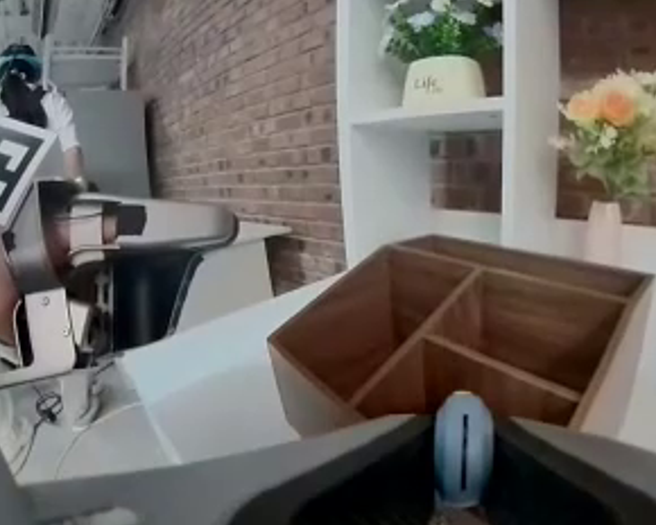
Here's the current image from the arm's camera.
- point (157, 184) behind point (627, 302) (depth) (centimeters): 226
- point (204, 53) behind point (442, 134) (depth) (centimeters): 80
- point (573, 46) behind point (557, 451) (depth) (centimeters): 38
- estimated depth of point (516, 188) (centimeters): 35
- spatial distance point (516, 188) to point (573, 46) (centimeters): 40
